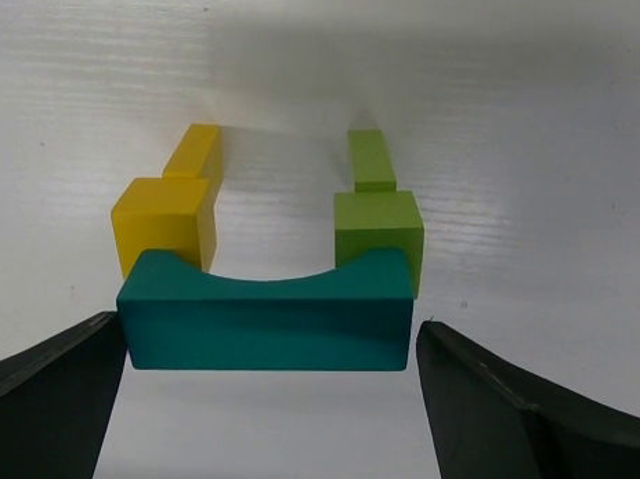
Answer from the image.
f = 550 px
Which one is more distant from the lens: the surface at (444, 58) or the surface at (4, 243)?

The surface at (4, 243).

Find the real distance, not the image one, between the table located at (567, 97) and the surface at (404, 291). No need to be exact. Answer "N/A" if you can't see it.

12 centimetres.

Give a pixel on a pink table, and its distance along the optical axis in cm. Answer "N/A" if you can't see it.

N/A

